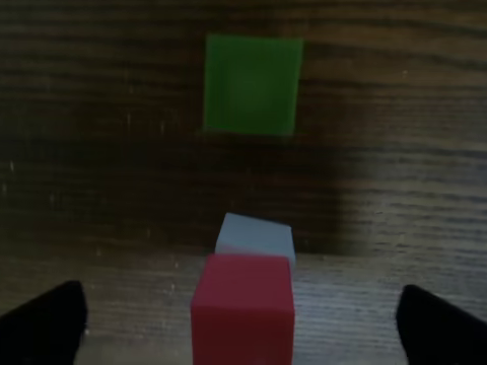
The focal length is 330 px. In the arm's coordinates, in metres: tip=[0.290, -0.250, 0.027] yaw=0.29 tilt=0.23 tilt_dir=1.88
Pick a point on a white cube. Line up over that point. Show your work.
White cube: at (255, 240)
Where the gripper would land: (237, 304)
Offset right in the image ≈ 0.005 m
Offset up in the image ≈ 0.012 m
Image right, in the arm's axes = (cos(yaw), sin(yaw)) = (cos(0.29), sin(0.29)) = (0.958, 0.286)
Image up, in the arm's axes = (-sin(yaw), cos(yaw)) = (-0.286, 0.958)
Move = offset right · image right + offset up · image up = 0.005 · (0.958, 0.286) + 0.012 · (-0.286, 0.958) = (0.001, 0.013) m
Goal = tip + move = (0.290, -0.250) + (0.001, 0.013) = (0.291, -0.237) m
Length of the move = √(0.001² + 0.013²) = 0.013 m
Lined up already (within 0.02 m)? 0.013 < 0.02, so yes
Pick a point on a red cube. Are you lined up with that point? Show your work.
Red cube: at (242, 308)
Where the gripper would land: (237, 304)
Offset right in the image ≈ 0.003 m
Offset up in the image ≈ 0.010 m
Image right, in the arm's axes = (cos(yaw), sin(yaw)) = (cos(0.29), sin(0.29)) = (0.958, 0.286)
Image up, in the arm's axes = (-sin(yaw), cos(yaw)) = (-0.286, 0.958)
Move = offset right · image right + offset up · image up = 0.003 · (0.958, 0.286) + 0.010 · (-0.286, 0.958) = (0.000, 0.010) m
Goal = tip + move = (0.290, -0.250) + (0.000, 0.010) = (0.290, -0.240) m
Length of the move = √(0.000² + 0.010²) = 0.010 m
Lined up (within 0.02 m)? 0.010 < 0.02, so yes
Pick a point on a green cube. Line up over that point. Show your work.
Green cube: at (254, 83)
Where the gripper would land: (237, 304)
Offset right in the image ≈ 0.004 m
Offset up in the image ≈ 0.063 m
Image right, in the arm's axes = (cos(yaw), sin(yaw)) = (cos(0.29), sin(0.29)) = (0.958, 0.286)
Image up, in the arm's axes = (-sin(yaw), cos(yaw)) = (-0.286, 0.958)
Move = offset right · image right + offset up · image up = 0.004 · (0.958, 0.286) + 0.063 · (-0.286, 0.958) = (-0.014, 0.061) m
Goal = tip + move = (0.290, -0.250) + (-0.014, 0.061) = (0.276, -0.189) m
Length of the move = √((-0.014)² + 0.061²) = 0.063 m
Lined up already (within 0.02 m)? 0.063 ≥ 0.02, so no
